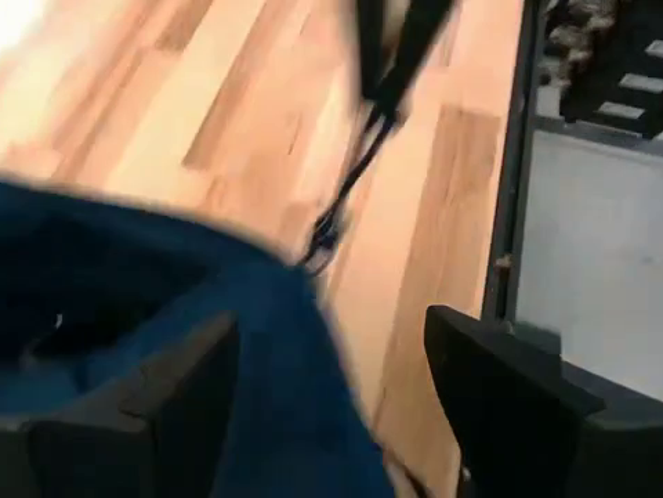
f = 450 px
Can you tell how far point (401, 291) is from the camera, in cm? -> 29cm
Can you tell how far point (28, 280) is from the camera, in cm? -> 23cm
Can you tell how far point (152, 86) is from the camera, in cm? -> 36cm
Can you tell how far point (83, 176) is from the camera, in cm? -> 32cm
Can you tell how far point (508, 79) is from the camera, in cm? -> 38cm
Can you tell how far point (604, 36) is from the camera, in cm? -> 50cm
